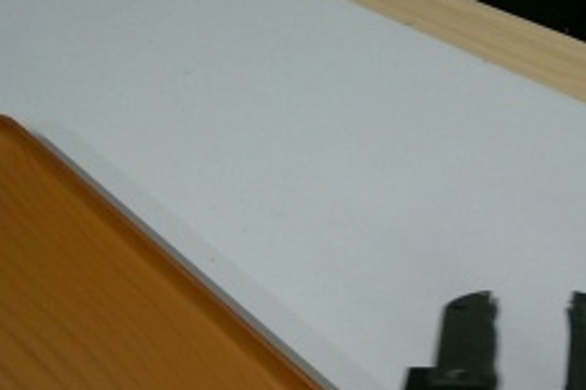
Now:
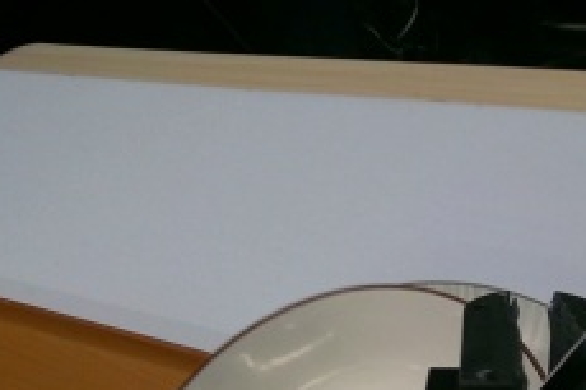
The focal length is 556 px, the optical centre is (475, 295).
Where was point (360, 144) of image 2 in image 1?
out of view
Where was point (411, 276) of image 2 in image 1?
out of view
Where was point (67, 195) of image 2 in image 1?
[270, 139]
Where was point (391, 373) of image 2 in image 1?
out of view
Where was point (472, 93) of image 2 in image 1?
out of view
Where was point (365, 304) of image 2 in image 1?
out of view
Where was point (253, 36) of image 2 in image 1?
out of view
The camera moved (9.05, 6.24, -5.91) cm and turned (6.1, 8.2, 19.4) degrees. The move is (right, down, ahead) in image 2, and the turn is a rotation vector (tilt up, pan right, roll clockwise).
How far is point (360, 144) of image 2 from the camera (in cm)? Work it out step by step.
Same point in image 1: out of view, so can't triangulate
Estimated depth ≈ 37.3 cm
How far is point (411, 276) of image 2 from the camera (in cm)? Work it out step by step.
Same point in image 1: out of view, so can't triangulate
Estimated depth ≈ 28.3 cm
